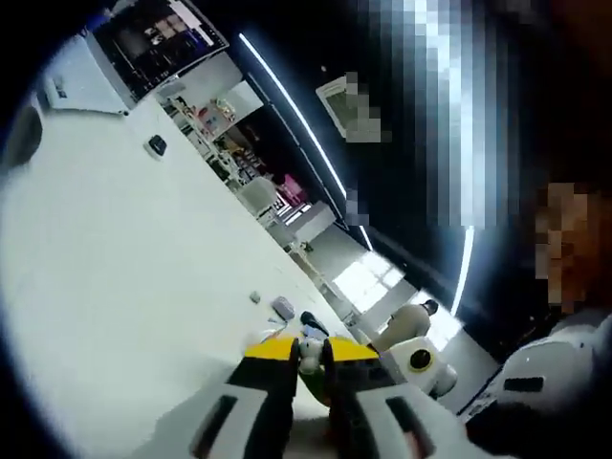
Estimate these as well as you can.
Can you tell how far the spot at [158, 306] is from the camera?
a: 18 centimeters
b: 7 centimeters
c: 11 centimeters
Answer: c
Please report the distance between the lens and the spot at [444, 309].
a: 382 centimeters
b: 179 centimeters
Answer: a
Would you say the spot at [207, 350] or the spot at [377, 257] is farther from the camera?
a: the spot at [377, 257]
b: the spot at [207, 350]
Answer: a
